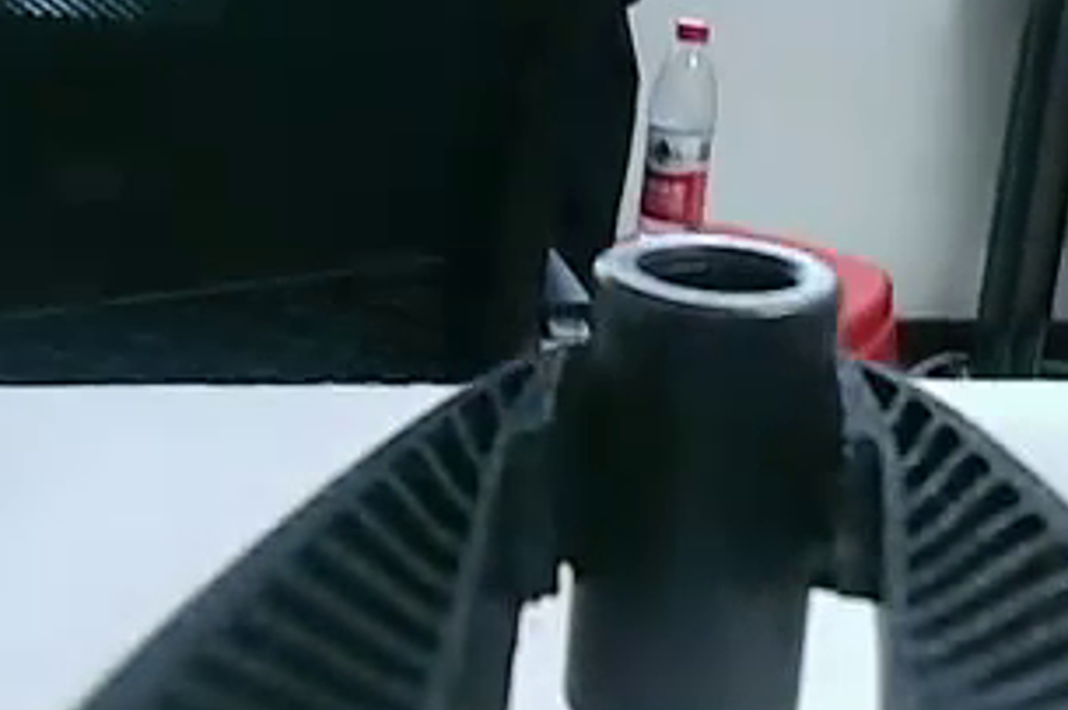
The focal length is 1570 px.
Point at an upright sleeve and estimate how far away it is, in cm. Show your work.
Location: (705, 505)
Opposite edges: (575, 489), (837, 509)
Apparent size = √((837 − 575)² + (509 − 489)²) = 263 px
Actual size ≈ 2.0 cm
Depth = focal length × actual size / apparent size = 1570 × 2.0 / 263 = 11.9 cm
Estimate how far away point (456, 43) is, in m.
0.679
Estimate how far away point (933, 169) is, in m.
1.954
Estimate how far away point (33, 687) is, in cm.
27.1
